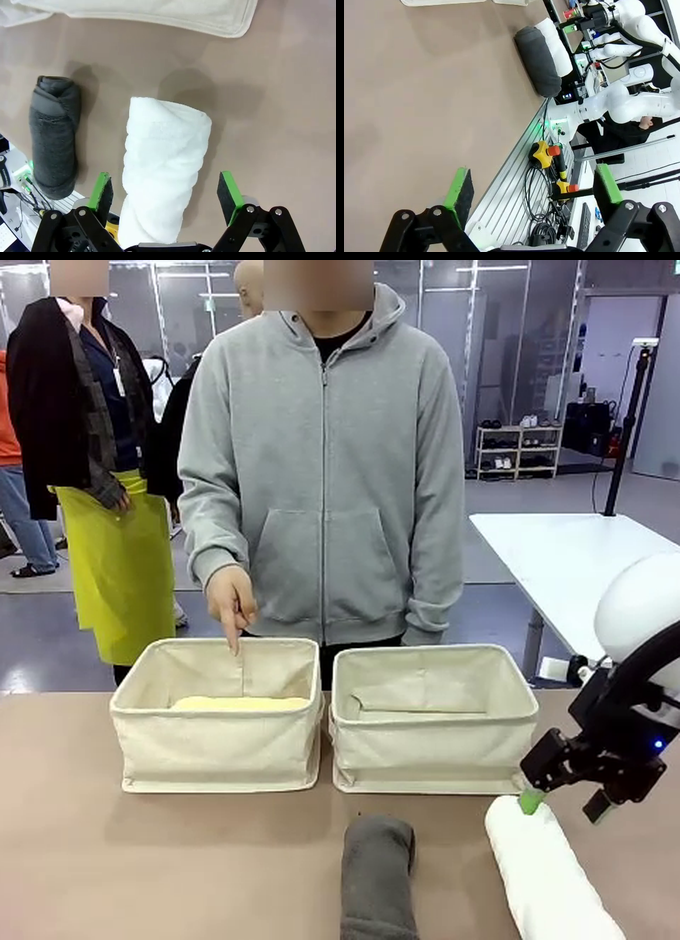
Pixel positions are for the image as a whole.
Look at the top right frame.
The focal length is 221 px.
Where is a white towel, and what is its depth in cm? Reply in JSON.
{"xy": [556, 46], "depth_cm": 73.9}
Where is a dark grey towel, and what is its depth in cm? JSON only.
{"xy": [536, 60], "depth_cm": 58.8}
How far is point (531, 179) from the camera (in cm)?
75.6
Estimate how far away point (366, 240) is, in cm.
15.2
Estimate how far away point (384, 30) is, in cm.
23.7
